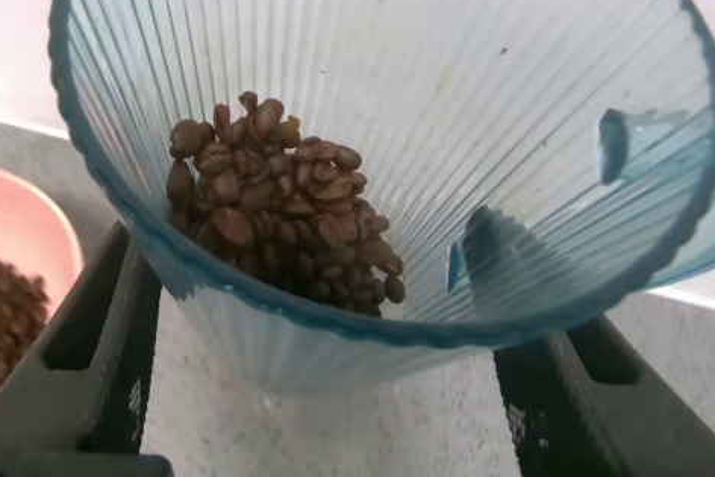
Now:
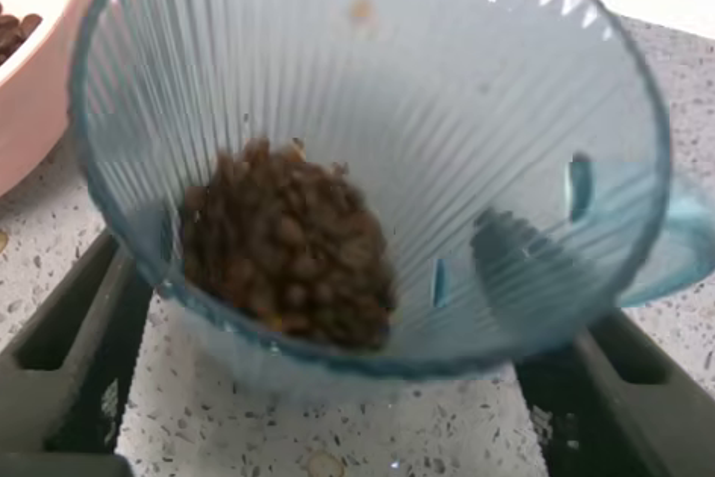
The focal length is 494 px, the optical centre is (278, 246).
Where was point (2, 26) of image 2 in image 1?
[17, 285]
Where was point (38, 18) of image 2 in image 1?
[43, 278]
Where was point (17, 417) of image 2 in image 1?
on the gripper
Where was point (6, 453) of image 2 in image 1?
on the gripper
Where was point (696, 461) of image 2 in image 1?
on the gripper
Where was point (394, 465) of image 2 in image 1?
out of view
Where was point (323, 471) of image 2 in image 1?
out of view
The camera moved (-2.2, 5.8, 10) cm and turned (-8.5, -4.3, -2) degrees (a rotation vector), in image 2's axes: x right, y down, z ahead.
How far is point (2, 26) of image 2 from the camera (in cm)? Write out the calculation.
In image 1: (17, 285)
Lens distortion: small
With the camera's turn undone = (17, 285) rotated by (8.5, 4.3, 2) degrees = (63, 203)
Parallax in y = 203 - 26 = 177 px
Pixels from centre = 203 - 246 = -43 px
Depth = (focal length × move down - pixels from centre × move ahead) / parallax = (494 × 5.8 - (-43) × 10) / 177 = (2865.2 - (-430)) / 177 = 3295.2 / 177 = 18.6 cm
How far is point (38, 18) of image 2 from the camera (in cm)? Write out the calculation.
In image 1: (43, 278)
Lens distortion: small
With the camera's turn undone = (43, 278) rotated by (8.5, 4.3, 2) degrees = (87, 197)
Parallax in y = 197 - 18 = 179 px
Pixels from centre = 197 - 246 = -49 px
Depth = (focal length × move down - pixels from centre × move ahead) / parallax = (494 × 5.8 - (-49) × 10) / 179 = (2865.2 - (-490)) / 179 = 3355.2 / 179 = 18.7 cm
